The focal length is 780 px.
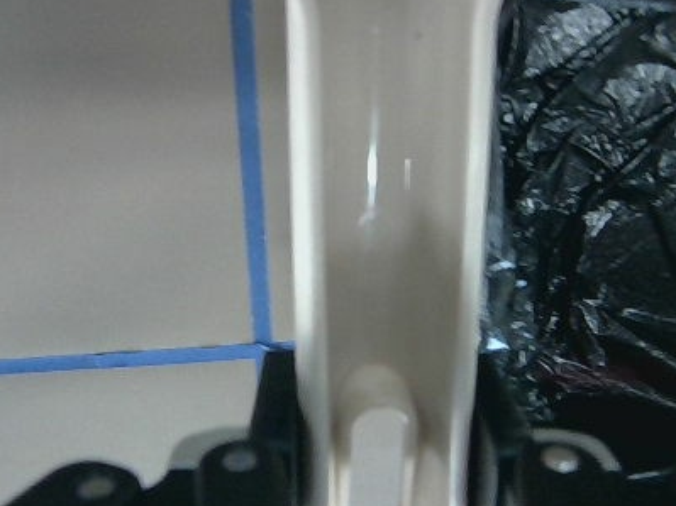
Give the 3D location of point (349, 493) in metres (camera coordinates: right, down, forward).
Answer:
(0.002, 0.046, 0.151)

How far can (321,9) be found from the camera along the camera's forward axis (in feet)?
0.468

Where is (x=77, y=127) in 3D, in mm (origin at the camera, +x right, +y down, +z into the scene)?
(-115, -55, 341)

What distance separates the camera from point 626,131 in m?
0.349

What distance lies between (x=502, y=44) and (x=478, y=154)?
0.658ft

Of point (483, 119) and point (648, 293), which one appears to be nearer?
point (483, 119)

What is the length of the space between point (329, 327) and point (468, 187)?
38 millimetres

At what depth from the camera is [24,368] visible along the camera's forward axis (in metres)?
0.390

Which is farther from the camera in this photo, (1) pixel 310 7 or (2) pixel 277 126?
(2) pixel 277 126

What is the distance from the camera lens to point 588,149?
0.352m

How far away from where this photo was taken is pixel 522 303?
383 millimetres

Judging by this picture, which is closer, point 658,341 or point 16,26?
point 16,26

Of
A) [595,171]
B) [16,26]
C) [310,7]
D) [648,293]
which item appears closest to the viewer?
[310,7]

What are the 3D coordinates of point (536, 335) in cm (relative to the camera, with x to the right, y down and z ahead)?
(9.7, 4.1, 39.0)

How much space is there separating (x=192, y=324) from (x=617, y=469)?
297mm

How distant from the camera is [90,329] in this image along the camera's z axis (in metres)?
0.383

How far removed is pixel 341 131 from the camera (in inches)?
5.97

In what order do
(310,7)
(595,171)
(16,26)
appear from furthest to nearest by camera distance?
(595,171)
(16,26)
(310,7)

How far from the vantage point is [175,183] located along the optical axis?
356 millimetres

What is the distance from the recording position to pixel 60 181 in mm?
351

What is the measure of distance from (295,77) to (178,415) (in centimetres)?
29.9

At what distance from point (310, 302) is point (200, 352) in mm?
257

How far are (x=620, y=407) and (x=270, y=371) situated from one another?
1.027 ft
